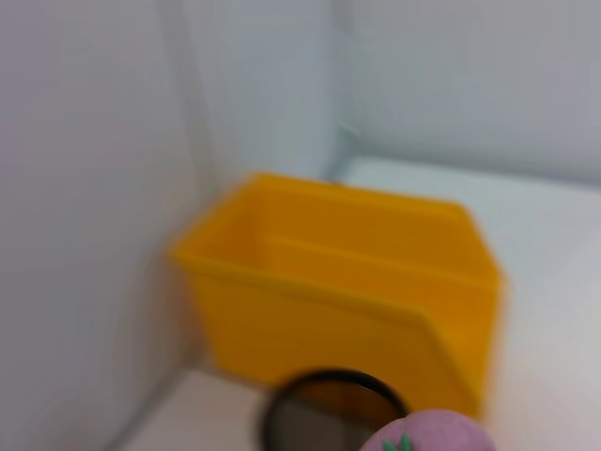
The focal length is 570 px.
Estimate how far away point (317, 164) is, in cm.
72.9
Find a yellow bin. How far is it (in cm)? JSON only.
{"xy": [332, 249], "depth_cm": 49.4}
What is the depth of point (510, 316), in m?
0.49
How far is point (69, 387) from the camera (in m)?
0.38
